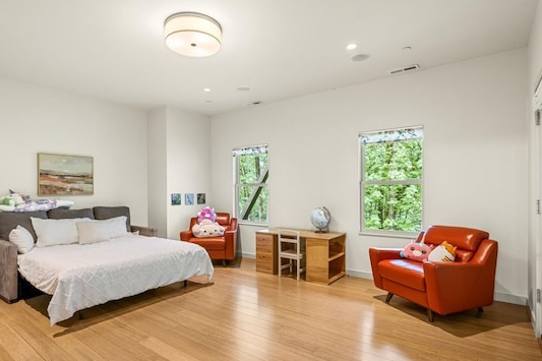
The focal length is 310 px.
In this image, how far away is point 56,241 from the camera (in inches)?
155

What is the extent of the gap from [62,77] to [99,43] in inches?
56.7

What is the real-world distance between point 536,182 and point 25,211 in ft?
19.6

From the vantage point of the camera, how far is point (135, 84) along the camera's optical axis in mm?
4561

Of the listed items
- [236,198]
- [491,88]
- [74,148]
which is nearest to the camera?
[491,88]

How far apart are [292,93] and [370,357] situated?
13.0ft

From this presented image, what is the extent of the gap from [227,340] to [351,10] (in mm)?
3109

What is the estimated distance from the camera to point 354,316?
3.17 meters

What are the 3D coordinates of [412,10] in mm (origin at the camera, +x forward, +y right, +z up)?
(2865, 1242, 1497)

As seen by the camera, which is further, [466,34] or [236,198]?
[236,198]

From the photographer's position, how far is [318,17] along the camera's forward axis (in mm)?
2929

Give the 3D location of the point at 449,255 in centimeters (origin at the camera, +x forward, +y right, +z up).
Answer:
(325, 185, -79)

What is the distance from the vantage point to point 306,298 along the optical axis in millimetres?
3743

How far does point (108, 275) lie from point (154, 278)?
0.55 metres

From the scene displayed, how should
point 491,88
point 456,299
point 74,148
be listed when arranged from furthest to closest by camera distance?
point 74,148
point 491,88
point 456,299

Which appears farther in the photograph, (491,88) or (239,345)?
(491,88)

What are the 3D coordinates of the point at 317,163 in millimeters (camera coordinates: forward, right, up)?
(5113, 757, 276)

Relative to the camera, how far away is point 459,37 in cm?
338

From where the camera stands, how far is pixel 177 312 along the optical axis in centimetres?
321

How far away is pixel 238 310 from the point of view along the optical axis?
10.8 feet

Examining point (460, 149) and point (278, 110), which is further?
point (278, 110)

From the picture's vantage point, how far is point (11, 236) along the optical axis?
3.60 metres

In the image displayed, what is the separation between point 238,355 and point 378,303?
6.30ft
